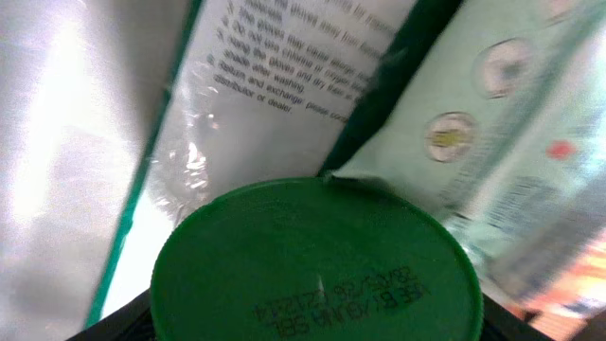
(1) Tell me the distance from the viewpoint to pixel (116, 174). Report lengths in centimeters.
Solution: It's 9.9 centimeters away.
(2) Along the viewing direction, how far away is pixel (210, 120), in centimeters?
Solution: Close to 9.0 centimeters.
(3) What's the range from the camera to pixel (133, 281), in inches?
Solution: The camera is 4.4 inches from pixel (133, 281).
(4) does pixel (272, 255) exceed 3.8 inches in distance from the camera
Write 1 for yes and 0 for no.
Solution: 0
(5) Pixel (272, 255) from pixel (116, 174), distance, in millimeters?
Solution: That's roughly 65 millimeters.
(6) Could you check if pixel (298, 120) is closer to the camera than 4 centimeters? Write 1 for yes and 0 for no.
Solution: 0
